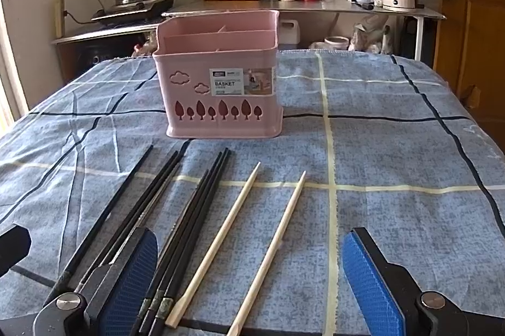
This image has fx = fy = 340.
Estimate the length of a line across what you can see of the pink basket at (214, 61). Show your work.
True size ≈ 14.0 cm
Opposite edges: (159, 78), (275, 73)
Size in the image = √((275 − 159)² + (78 − 73)²) = 116 px
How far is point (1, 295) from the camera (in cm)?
20.9
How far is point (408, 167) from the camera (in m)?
0.328
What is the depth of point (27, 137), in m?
0.463
